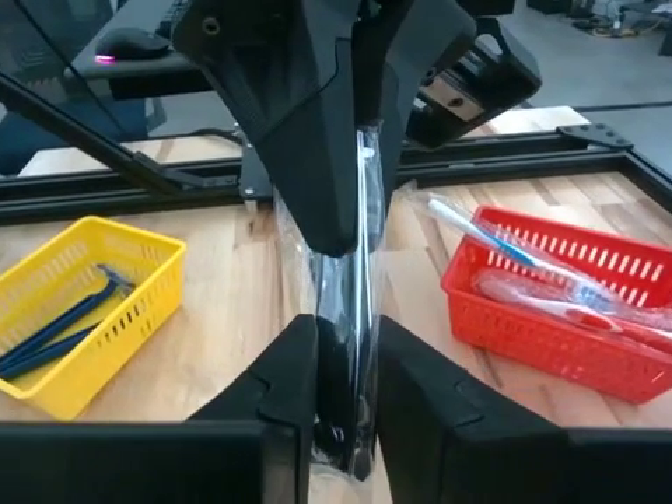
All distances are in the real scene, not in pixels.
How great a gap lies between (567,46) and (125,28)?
3976mm

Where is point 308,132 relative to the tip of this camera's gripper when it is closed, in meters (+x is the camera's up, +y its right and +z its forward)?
(0.048, -0.010, 0.001)

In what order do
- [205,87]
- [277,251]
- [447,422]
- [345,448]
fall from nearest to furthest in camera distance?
[447,422] < [345,448] < [277,251] < [205,87]

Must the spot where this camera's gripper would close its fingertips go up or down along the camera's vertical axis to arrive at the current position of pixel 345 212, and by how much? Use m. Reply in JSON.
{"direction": "up", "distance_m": 0.028}

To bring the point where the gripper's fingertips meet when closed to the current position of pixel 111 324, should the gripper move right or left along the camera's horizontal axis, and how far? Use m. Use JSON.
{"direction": "left", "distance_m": 0.153}

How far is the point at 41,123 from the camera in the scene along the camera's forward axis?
40.7cm

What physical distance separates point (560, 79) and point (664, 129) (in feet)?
2.79

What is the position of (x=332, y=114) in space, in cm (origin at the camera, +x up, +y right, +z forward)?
(3.3, -0.1, 10.8)

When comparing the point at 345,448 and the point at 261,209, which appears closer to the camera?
the point at 345,448

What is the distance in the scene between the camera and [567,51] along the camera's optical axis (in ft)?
12.03

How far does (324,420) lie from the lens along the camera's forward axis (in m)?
0.10

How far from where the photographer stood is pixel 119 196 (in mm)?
481

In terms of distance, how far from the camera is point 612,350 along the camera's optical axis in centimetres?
27.7

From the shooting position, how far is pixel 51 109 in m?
0.41

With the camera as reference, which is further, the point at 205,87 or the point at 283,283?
the point at 205,87

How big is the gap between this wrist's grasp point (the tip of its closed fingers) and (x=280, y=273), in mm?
301

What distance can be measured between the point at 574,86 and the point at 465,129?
11.268 ft

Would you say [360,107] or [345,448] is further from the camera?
[360,107]

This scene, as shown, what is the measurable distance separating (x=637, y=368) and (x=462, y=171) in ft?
0.93

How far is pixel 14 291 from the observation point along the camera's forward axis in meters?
0.33

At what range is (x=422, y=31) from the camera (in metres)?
0.13

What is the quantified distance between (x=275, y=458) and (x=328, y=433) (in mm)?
53

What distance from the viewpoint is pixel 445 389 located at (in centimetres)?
7.0

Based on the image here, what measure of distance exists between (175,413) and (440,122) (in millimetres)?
245

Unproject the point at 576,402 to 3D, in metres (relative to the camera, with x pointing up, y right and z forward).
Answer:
(-0.099, 0.157, 0.305)

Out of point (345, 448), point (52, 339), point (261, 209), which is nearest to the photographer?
point (345, 448)

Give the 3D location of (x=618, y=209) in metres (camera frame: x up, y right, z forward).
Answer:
(0.043, 0.284, 0.474)
